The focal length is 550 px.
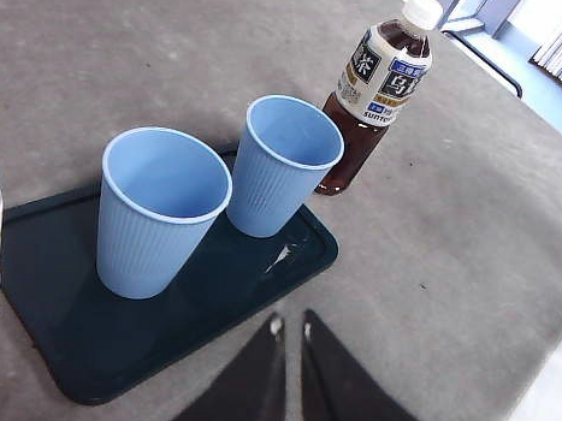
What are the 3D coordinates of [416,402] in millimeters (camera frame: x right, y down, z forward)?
(111, 157, 449)

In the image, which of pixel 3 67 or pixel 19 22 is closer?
pixel 3 67

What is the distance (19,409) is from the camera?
0.34 metres

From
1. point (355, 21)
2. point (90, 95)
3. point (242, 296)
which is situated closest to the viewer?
point (242, 296)

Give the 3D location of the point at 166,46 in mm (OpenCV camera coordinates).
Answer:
(-132, -191, 634)

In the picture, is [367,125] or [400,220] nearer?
[367,125]

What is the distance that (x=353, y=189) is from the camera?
59.8 cm

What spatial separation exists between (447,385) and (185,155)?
295mm

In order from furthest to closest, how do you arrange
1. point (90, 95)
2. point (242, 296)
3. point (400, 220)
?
point (400, 220) → point (90, 95) → point (242, 296)

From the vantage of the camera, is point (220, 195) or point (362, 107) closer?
point (220, 195)

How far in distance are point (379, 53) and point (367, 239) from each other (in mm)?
189

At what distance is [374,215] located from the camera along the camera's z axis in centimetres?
58.2

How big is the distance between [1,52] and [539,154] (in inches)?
28.70

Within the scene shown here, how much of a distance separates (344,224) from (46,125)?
294 millimetres

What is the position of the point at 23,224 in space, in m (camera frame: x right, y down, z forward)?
(-0.191, 0.010, 0.413)

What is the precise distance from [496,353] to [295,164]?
0.28 m

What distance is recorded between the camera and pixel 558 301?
1.994 feet

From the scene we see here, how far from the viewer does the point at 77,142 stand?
1.605 feet

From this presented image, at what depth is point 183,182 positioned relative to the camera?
1.312 ft

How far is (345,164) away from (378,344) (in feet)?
0.58

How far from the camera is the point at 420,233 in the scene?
592 millimetres

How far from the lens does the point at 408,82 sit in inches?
18.43

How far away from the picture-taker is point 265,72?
2.236 feet
